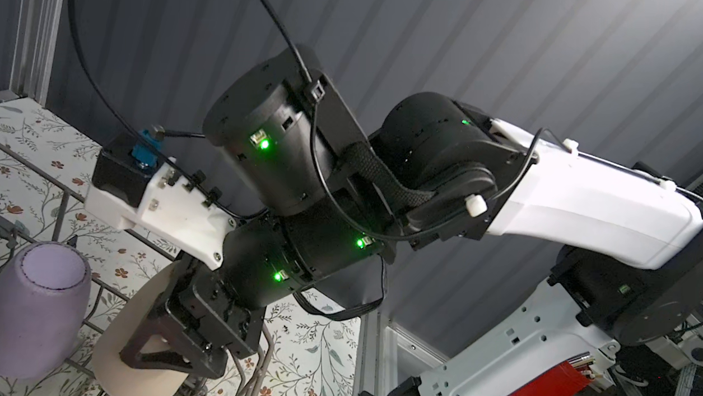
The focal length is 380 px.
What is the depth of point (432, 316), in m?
0.78
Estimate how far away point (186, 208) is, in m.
0.25
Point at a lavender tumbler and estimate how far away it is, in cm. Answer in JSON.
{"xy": [28, 322], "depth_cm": 29.8}
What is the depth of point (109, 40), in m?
0.63
